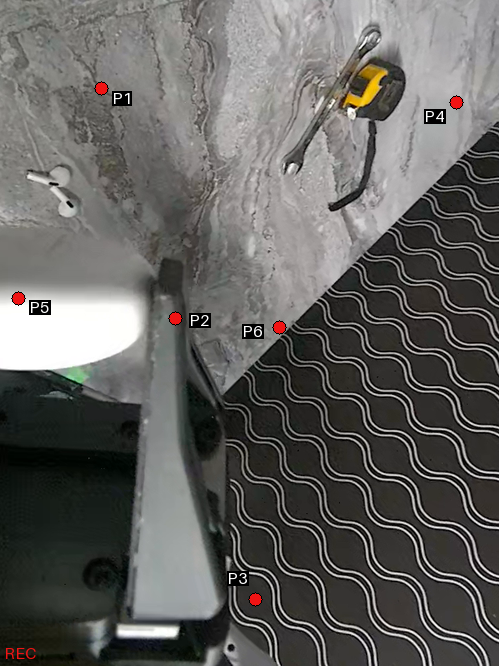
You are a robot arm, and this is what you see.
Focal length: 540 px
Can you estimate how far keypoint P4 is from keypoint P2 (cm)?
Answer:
76.6
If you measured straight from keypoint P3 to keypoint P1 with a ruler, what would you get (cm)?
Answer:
62.8
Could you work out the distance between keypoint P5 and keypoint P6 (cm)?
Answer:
71.6
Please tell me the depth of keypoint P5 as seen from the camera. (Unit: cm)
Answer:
9.8
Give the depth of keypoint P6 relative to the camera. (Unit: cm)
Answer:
80.9
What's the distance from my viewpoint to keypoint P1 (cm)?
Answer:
41.8
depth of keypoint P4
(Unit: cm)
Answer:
73.9
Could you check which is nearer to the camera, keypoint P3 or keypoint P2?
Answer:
keypoint P2
